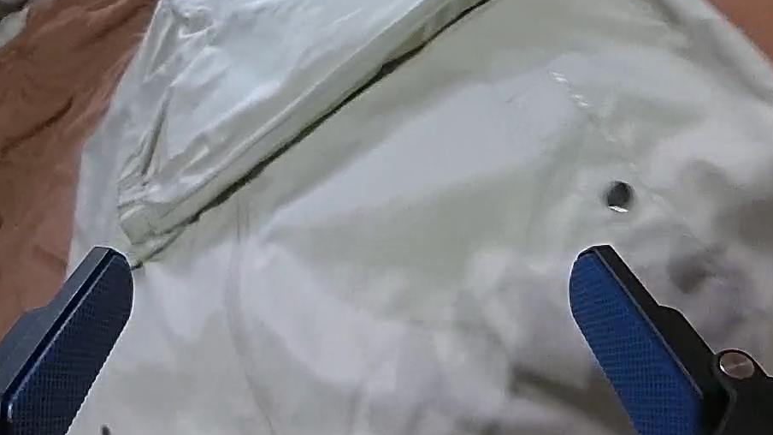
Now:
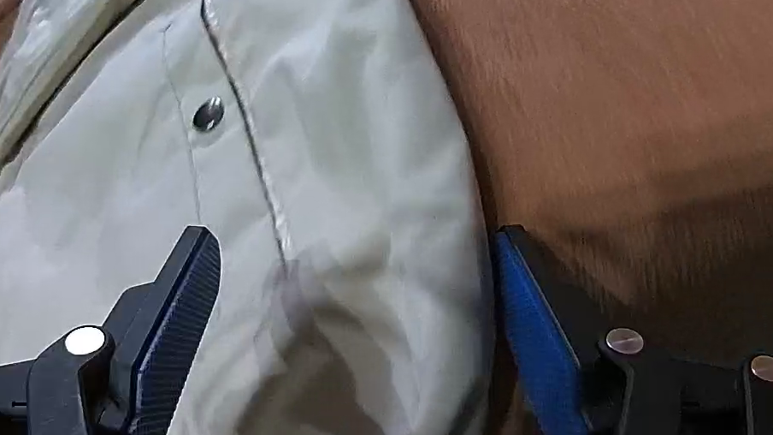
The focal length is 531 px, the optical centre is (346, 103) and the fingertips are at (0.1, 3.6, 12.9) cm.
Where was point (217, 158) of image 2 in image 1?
[644, 237]
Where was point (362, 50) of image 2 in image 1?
out of view
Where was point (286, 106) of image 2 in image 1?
[718, 200]
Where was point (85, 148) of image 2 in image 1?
[425, 218]
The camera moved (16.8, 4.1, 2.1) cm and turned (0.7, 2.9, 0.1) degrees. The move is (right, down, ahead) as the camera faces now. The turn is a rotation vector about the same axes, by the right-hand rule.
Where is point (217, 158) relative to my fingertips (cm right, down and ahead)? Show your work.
Same point in image 1: (644, 237)
Lens distortion: too large to triangulate
Depth ≈ 18.0 cm
Right of the camera = (x − centre x) × depth / focal length = (217 − 346) × 18.0 / 531 = -4.4 cm
Down from the camera = (y − centre y) × depth / focal length = (158 − 103) × 18.0 / 531 = 1.9 cm
From the fingertips = (right, down, depth) − fingertips = (-4.4, 1.9, 18.0) − (0.1, 3.6, 12.9) = (-4.5, -1.7, 5.1) cm
Between the fingers? no
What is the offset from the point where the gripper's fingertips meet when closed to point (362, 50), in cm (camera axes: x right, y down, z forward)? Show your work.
Same point in image 1: out of view, so can't triangulate
Depth ≈ 14.4 cm
Right of the camera = (x − centre x) × depth / focal length = (362 − 346) × 14.4 / 531 = 0.4 cm
Down from the camera = (y − centre y) × depth / focal length = (50 − 103) × 14.4 / 531 = -1.4 cm
From the fingertips = (right, down, depth) − fingertips = (0.4, -1.4, 14.4) − (0.1, 3.6, 12.9) = (0.3, -5.0, 1.5) cm
Between the fingers? no
